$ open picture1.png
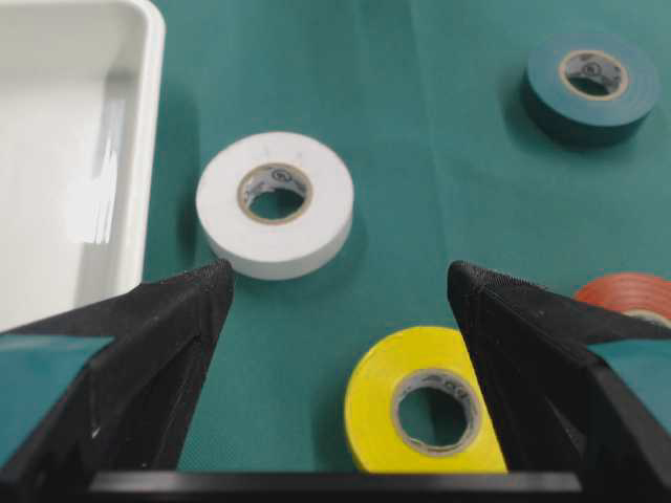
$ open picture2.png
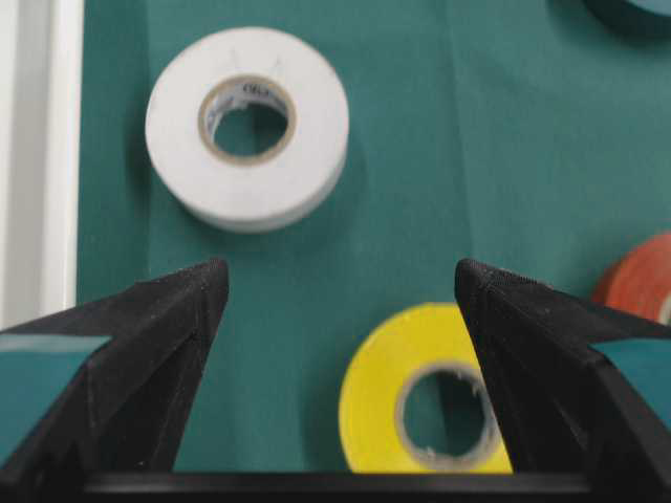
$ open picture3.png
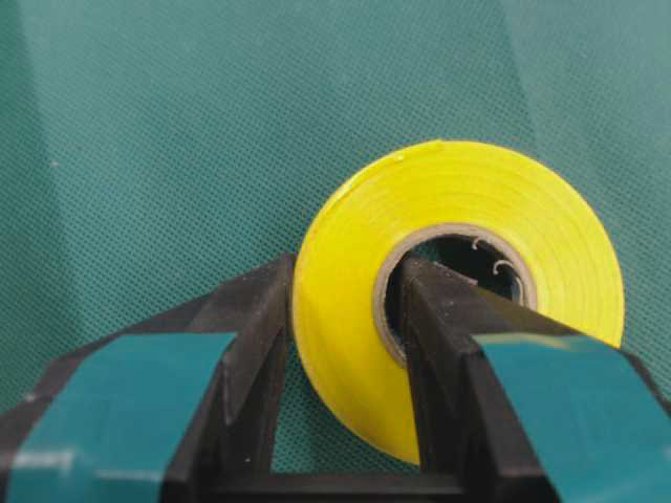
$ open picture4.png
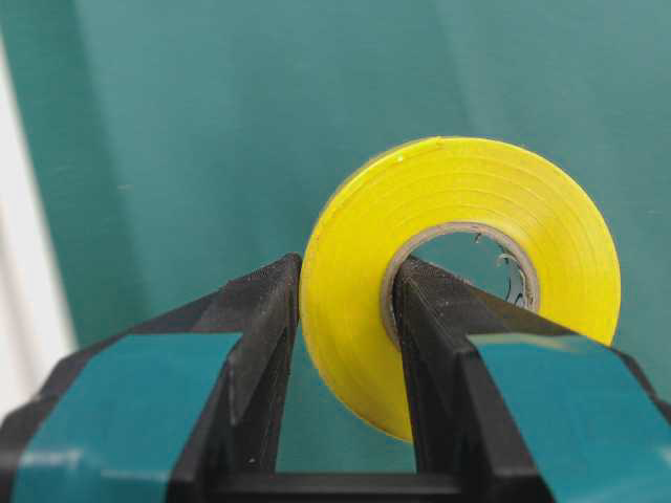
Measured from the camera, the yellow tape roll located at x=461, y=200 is 5.5 inches away.
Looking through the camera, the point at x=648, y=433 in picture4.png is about 3.2 inches away.
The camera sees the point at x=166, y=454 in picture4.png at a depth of 3.0 inches.
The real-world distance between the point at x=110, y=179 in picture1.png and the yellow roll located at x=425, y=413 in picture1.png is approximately 7.7 inches.
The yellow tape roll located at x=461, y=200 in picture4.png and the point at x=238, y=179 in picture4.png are 4.4 inches apart.
